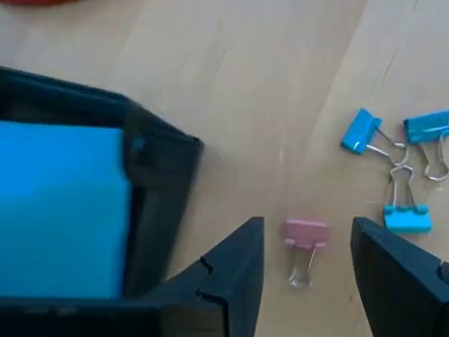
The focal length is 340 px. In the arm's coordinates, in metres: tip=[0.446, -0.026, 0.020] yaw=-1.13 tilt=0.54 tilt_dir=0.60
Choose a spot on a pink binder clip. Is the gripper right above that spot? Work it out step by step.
Pink binder clip: at (305, 234)
Going straight down, the gripper lands at: (300, 234)
Error right in the image ≈ 0.002 m
Error up in the image ≈ 0.000 m
Image right, in the arm's axes = (cos(yaw), sin(yaw)) = (cos(-1.13), sin(-1.13)) = (0.427, -0.904)
Image up, in the arm's axes = (-sin(yaw), cos(yaw)) = (0.904, 0.427)
Move = error right * image right + error up * image up = 0.002 * (0.427, -0.904) + 0.000 * (0.904, 0.427) = (0.001, -0.002) m
Target = tip + move = (0.446, -0.026) + (0.001, -0.002) = (0.447, -0.028) m
Length of the move = sqrt(0.001^2 + (-0.002)^2) = 0.002 m
Lined up (within 0.02 m)? 0.002 < 0.02, so yes
